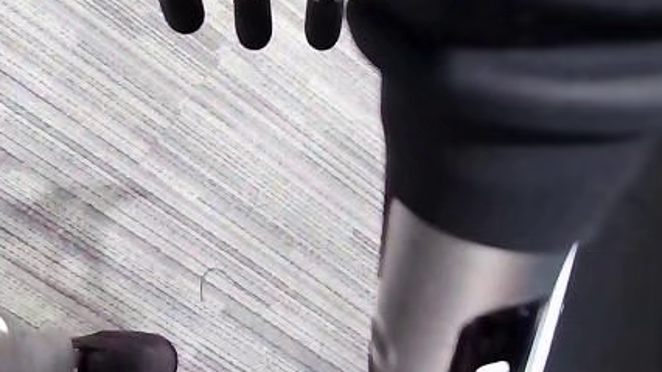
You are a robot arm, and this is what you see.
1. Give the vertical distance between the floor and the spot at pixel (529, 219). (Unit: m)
It's 0.543 metres up.
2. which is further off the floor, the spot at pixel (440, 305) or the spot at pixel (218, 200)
It's the spot at pixel (440, 305).
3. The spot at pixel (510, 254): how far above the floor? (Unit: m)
Its height is 0.537 metres.
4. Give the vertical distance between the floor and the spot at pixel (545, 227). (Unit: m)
Its height is 0.543 metres.
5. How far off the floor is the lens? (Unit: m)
It's 0.594 metres up.
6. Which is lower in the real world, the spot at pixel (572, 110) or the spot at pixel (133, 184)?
It's the spot at pixel (133, 184).
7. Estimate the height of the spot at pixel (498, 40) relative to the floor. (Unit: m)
Its height is 0.556 metres.
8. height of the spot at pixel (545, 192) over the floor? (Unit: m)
Its height is 0.546 metres.
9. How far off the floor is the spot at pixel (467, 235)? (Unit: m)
It's 0.536 metres up.
